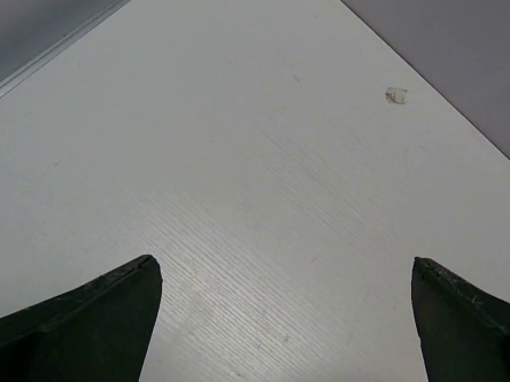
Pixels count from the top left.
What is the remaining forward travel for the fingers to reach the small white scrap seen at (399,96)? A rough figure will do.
14 in.
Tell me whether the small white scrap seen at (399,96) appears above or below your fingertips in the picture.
Above.
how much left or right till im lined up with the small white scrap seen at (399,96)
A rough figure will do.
Right 5 in.
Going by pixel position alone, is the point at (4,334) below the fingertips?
Yes.
